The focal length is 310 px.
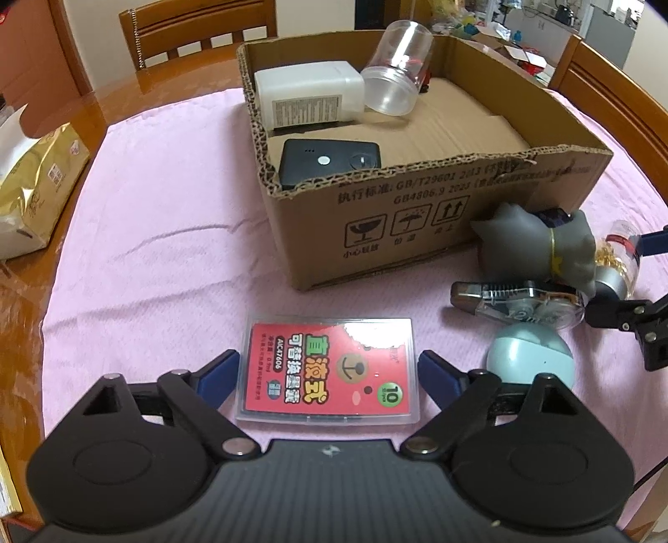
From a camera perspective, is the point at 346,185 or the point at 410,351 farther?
the point at 410,351

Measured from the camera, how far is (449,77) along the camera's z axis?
0.31m

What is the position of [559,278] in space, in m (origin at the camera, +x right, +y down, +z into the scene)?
(0.123, -0.002, 0.134)

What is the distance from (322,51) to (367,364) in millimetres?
307

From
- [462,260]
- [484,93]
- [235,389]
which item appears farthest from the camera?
[484,93]

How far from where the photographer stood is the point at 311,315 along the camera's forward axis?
16.8 cm

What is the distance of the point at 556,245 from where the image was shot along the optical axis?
131 millimetres

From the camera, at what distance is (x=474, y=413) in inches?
2.79

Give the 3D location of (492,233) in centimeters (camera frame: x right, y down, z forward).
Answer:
(8.8, -2.6, 15.1)

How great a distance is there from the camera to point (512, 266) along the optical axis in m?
0.15

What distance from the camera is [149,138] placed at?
0.26 meters

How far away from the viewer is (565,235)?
12.8 cm

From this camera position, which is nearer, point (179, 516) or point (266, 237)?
point (179, 516)

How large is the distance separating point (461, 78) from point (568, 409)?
36.8cm

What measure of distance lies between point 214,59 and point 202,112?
21.1cm

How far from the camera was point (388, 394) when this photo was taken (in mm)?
135

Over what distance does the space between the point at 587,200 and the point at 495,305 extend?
0.22m

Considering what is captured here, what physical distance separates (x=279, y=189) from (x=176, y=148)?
20.9cm

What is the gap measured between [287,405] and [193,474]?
0.09 metres

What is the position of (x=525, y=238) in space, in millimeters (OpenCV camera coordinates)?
(103, -23, 140)

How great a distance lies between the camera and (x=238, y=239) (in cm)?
19.3

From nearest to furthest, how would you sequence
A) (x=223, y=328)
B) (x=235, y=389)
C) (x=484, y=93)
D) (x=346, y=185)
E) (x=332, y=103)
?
(x=346, y=185) < (x=235, y=389) < (x=223, y=328) < (x=332, y=103) < (x=484, y=93)

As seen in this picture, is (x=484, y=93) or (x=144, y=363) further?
(x=484, y=93)
